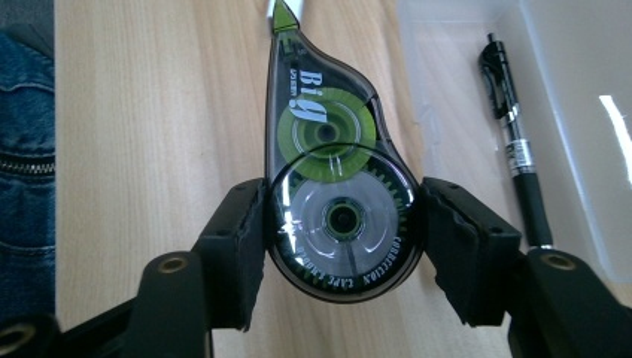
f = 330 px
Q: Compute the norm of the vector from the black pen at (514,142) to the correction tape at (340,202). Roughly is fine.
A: 144 mm.
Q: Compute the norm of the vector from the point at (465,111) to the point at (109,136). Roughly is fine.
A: 205 mm.
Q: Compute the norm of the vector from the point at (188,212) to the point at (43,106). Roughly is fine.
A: 118 mm.
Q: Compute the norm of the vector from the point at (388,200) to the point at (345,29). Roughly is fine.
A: 158 mm.
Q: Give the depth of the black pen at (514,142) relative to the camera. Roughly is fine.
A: 181 mm.
